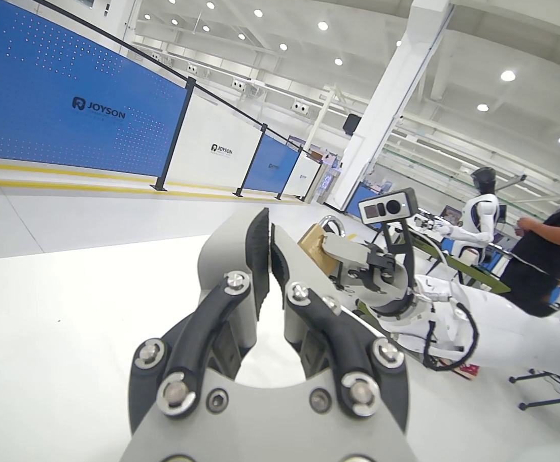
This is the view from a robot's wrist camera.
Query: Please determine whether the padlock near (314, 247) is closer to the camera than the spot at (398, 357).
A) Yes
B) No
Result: B) No
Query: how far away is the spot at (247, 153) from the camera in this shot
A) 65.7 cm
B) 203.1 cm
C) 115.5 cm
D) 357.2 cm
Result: D) 357.2 cm
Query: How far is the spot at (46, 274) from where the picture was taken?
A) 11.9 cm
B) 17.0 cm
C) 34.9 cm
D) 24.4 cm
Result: C) 34.9 cm
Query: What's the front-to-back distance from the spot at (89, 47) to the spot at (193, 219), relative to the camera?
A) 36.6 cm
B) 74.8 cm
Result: B) 74.8 cm
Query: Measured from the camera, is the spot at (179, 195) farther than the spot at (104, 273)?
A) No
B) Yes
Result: B) Yes
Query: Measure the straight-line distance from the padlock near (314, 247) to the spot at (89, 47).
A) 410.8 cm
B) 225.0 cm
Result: B) 225.0 cm
